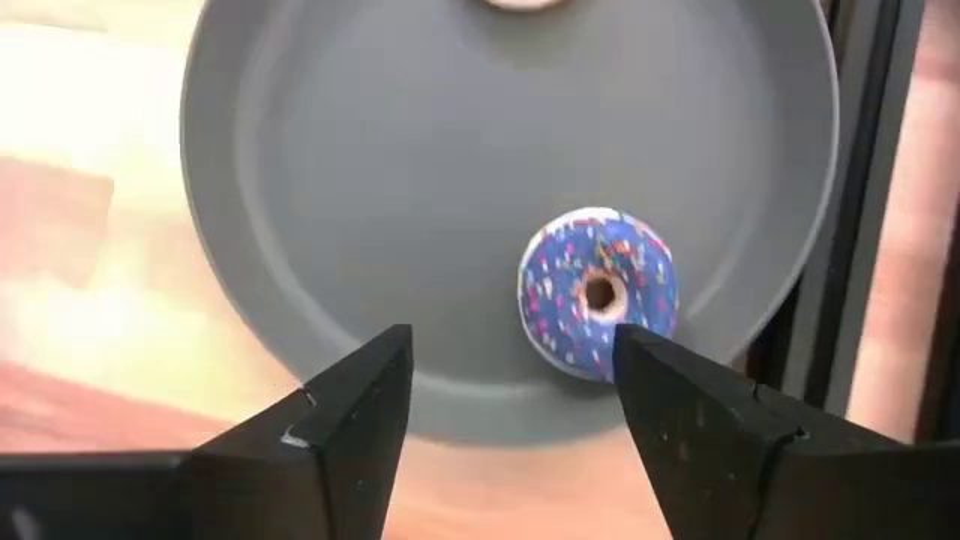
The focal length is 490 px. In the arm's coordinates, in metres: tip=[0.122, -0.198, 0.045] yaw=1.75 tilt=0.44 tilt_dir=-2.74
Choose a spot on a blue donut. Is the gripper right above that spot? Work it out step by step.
Blue donut: at (600, 293)
Spot straight below the gripper: (524, 338)
Error right in the image ≈ 0.023 m
Error up in the image ≈ 0.014 m
Image right, in the arm's axes = (cos(yaw), sin(yaw)) = (cos(1.75), sin(1.75)) = (-0.178, 0.984)
Image up, in the arm's axes = (-sin(yaw), cos(yaw)) = (-0.984, -0.178)
Move = error right · image right + error up · image up = 0.023 · (-0.178, 0.984) + 0.014 · (-0.984, -0.178) = (-0.018, 0.020) m
Goal = tip + move = (0.122, -0.198) + (-0.018, 0.020) = (0.104, -0.178) m
Distance to move = √((-0.018)² + 0.020²) = 0.027 m
Lined up (within 0.02 m)? 0.027 ≥ 0.02, so no
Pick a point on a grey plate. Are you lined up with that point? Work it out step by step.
Grey plate: at (377, 180)
Spot straight below the gripper: (524, 338)
Error right in the image ≈ -0.050 m
Error up in the image ≈ 0.052 m
Image right, in the arm's axes = (cos(yaw), sin(yaw)) = (cos(1.75), sin(1.75)) = (-0.178, 0.984)
Image up, in the arm's axes = (-sin(yaw), cos(yaw)) = (-0.984, -0.178)
Move = error right · image right + error up · image up = -0.050 · (-0.178, 0.984) + 0.052 · (-0.984, -0.178) = (-0.042, -0.058) m
Goal = tip + move = (0.122, -0.198) + (-0.042, -0.058) = (0.080, -0.256) m
Distance to move = √((-0.042)² + (-0.058)²) = 0.072 m
Lined up (within 0.02 m)? 0.072 ≥ 0.02, so no
